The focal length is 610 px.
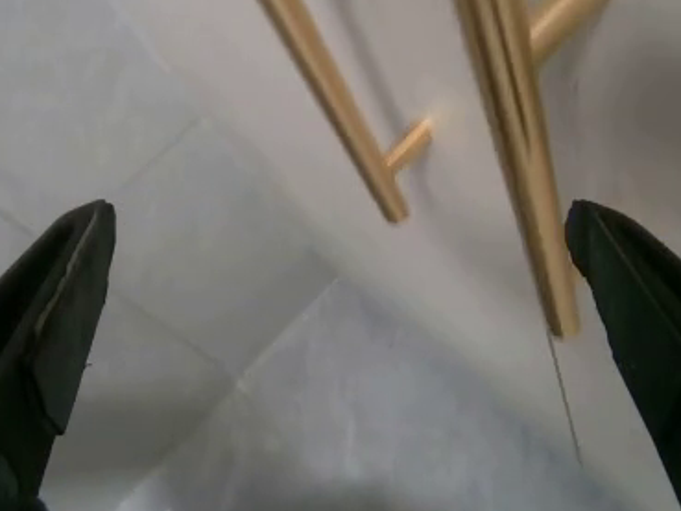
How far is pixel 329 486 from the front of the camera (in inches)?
31.37

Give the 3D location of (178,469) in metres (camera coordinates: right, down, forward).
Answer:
(-0.243, 0.318, 0.896)

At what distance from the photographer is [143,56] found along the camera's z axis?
0.556 m

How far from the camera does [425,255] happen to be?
412 millimetres

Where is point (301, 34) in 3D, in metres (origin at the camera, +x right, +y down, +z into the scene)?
(-0.012, -0.065, 0.175)

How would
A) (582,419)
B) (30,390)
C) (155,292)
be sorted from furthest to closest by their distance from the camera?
(155,292)
(582,419)
(30,390)

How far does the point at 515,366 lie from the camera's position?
474 millimetres

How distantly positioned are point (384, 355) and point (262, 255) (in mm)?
218

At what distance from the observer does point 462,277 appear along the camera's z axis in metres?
0.387

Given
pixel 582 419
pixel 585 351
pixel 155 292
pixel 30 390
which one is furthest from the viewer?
pixel 155 292

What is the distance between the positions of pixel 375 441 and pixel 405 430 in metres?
0.042

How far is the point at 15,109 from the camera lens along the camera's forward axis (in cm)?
50.6

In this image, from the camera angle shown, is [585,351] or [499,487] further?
[499,487]

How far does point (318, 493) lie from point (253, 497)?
0.097 meters

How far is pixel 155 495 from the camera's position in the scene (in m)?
0.890

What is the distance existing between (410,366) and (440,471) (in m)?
0.137

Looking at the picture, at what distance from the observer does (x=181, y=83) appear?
583 mm

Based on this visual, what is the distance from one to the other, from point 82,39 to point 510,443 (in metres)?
0.634

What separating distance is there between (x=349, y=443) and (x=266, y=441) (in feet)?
0.416

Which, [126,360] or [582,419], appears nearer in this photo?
[582,419]

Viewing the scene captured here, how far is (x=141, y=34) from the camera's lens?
53.8 cm

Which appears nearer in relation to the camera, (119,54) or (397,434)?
(119,54)

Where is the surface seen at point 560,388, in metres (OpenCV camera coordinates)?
(0.150, 0.091, 0.432)
